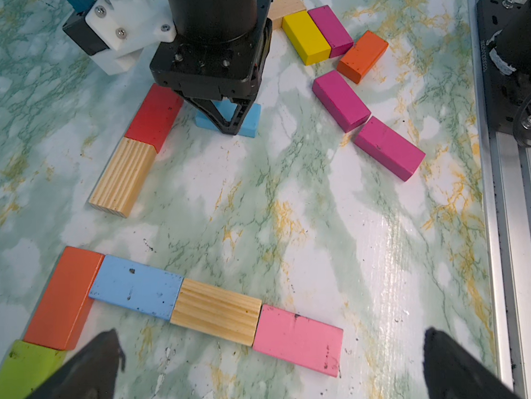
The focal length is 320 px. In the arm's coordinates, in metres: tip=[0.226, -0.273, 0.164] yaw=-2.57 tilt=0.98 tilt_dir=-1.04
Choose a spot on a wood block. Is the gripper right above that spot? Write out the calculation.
Wood block: pixel (214, 311)
Spot straight below the gripper: (251, 354)
Error right in the picture ≈ -0.026 m
Error up in the picture ≈ 0.025 m
Picture right, in the arm's axes = (cos(yaw), sin(yaw)) = (cos(-2.57), sin(-2.57)) = (-0.841, -0.541)
Picture up, in the arm's axes = (-sin(yaw), cos(yaw)) = (0.541, -0.841)
Move = error right × picture right + error up × picture up = -0.026 × (-0.841, -0.541) + 0.025 × (0.541, -0.841) = (0.035, -0.007) m
Target = tip + move = (0.226, -0.273) + (0.035, -0.007) = (0.261, -0.280) m
Length of the move = √(0.035² + (-0.007)²) = 0.036 m
Lined up (within 0.02 m)? 0.036 ≥ 0.02, so no
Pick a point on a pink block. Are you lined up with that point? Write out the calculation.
Pink block: pixel (299, 340)
Spot straight below the gripper: (251, 354)
Error right in the picture ≈ 0.032 m
Error up in the picture ≈ 0.008 m
Picture right, in the arm's axes = (cos(yaw), sin(yaw)) = (cos(-2.57), sin(-2.57)) = (-0.841, -0.541)
Picture up, in the arm's axes = (-sin(yaw), cos(yaw)) = (0.541, -0.841)
Move = error right × picture right + error up × picture up = 0.032 × (-0.841, -0.541) + 0.008 × (0.541, -0.841) = (-0.023, -0.024) m
Target = tip + move = (0.226, -0.273) + (-0.023, -0.024) = (0.203, -0.297) m
Length of the move = √((-0.023)² + (-0.024)²) = 0.033 m
Lined up (within 0.02 m)? 0.033 ≥ 0.02, so no
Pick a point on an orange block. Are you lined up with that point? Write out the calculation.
Orange block: pixel (57, 322)
Spot straight below the gripper: (251, 354)
Error right in the picture ≈ -0.131 m
Error up in the picture ≈ 0.018 m
Picture right, in the arm's axes = (cos(yaw), sin(yaw)) = (cos(-2.57), sin(-2.57)) = (-0.841, -0.541)
Picture up, in the arm's axes = (-sin(yaw), cos(yaw)) = (0.541, -0.841)
Move = error right × picture right + error up × picture up = -0.131 × (-0.841, -0.541) + 0.018 × (0.541, -0.841) = (0.120, 0.056) m
Target = tip + move = (0.226, -0.273) + (0.120, 0.056) = (0.346, -0.217) m
Length of the move = √(0.120² + 0.056²) = 0.132 m
Lined up (within 0.02 m)? 0.132 ≥ 0.02, so no
